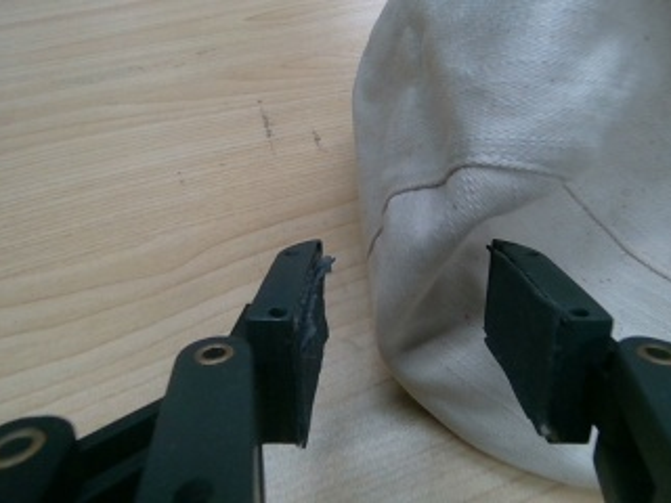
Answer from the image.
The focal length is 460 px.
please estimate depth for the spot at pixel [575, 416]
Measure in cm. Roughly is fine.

Roughly 7cm.

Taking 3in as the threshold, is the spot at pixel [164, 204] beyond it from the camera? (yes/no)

Yes

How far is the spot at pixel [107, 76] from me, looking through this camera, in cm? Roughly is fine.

Around 25cm.

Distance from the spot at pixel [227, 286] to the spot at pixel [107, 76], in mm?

It comes to 155mm.

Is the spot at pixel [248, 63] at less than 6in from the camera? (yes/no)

No

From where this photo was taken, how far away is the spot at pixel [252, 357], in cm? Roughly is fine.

Estimated at 7cm.

